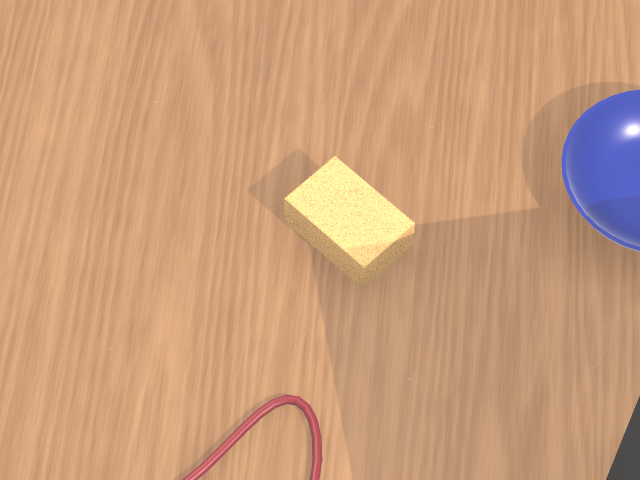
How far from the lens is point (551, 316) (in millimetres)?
1124

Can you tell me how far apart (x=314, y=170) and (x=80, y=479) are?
26.6 cm

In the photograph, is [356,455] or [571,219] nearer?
[356,455]

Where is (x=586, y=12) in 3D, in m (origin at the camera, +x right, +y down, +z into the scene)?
(0.191, -0.163, 1.246)

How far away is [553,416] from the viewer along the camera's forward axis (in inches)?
42.85

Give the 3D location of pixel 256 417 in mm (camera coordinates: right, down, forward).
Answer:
(-39, 110, 1080)

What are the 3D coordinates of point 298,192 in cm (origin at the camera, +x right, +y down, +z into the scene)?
(-1.4, -3.1, 113.3)

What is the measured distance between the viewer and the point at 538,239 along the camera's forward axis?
1152 mm

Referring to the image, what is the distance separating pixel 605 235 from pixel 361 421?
19.8cm

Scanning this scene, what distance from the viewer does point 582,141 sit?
116.7cm

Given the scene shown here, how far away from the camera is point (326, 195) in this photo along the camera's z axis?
1.13 m

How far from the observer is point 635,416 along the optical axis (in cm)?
97.1

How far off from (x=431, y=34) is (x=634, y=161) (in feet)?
0.56

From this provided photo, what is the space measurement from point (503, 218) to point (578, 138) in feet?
0.24

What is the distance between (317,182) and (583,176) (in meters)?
0.18

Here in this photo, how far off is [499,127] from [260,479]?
30.4 centimetres

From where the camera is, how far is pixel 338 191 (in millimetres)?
1134

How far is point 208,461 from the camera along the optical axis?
1064 mm

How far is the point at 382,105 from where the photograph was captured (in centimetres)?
120.4
